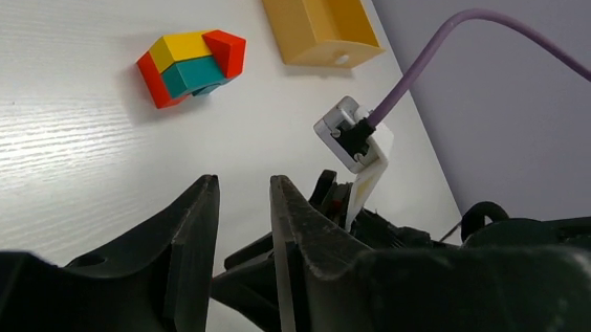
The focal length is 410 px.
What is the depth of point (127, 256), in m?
0.075
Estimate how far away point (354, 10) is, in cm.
69.1
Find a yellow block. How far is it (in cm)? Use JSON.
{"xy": [175, 47], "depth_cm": 35.5}
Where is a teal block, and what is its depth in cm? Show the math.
Position in the image: (187, 78)
Edge pixels: (188, 59), (198, 90)
Apparent size = √((198 - 188)² + (90 - 59)²) = 33 px
Actual size ≈ 2.9 cm
Depth = focal length × actual size / apparent size = 410 × 2.9 / 33 = 36.0 cm
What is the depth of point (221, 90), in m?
0.438
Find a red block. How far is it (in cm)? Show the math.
Position in the image: (228, 47)
Edge pixels: (219, 31), (242, 71)
Apparent size = √((242 - 219)² + (71 - 31)²) = 46 px
Actual size ≈ 4.4 cm
Depth = focal length × actual size / apparent size = 410 × 4.4 / 46 = 39.2 cm
